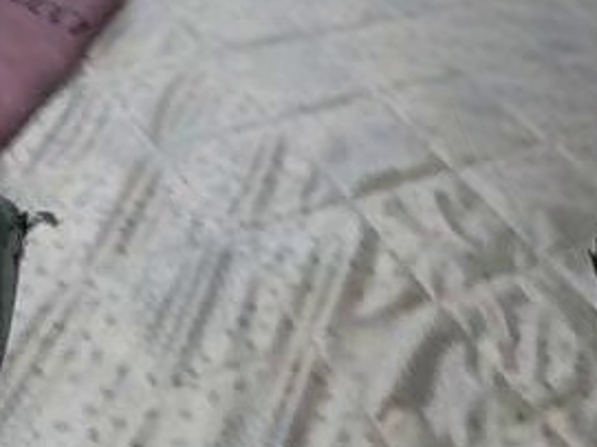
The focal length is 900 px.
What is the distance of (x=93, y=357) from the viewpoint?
50.7 cm

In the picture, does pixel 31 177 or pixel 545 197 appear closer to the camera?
pixel 31 177

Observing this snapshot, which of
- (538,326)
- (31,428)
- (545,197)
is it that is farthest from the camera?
(545,197)

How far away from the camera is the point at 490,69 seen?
0.792 meters

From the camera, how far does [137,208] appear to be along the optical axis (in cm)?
59.8

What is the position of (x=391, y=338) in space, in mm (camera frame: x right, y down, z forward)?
(55, 69, 556)

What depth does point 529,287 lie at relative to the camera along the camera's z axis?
608mm

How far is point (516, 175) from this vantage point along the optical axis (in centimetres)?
69.1

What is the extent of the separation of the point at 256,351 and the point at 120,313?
0.084m

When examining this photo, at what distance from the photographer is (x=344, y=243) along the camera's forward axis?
0.607 meters

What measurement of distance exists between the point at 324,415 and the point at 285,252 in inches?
4.86

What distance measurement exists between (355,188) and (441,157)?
83 mm

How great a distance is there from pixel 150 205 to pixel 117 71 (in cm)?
15.5

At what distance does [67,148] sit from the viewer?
0.629 metres

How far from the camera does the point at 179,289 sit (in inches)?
21.81

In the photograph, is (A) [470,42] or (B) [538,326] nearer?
(B) [538,326]

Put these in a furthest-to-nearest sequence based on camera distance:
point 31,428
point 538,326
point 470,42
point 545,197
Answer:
point 470,42
point 545,197
point 538,326
point 31,428

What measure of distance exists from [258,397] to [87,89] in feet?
0.978

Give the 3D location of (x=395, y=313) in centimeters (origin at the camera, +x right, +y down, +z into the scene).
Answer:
(6.0, 5.6, 57.0)

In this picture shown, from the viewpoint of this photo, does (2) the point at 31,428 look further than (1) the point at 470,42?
No

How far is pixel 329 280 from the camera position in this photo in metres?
0.580

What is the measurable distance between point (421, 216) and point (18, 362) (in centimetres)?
29.2

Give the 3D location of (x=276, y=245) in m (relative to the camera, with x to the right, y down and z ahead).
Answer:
(-0.015, 0.014, 0.595)
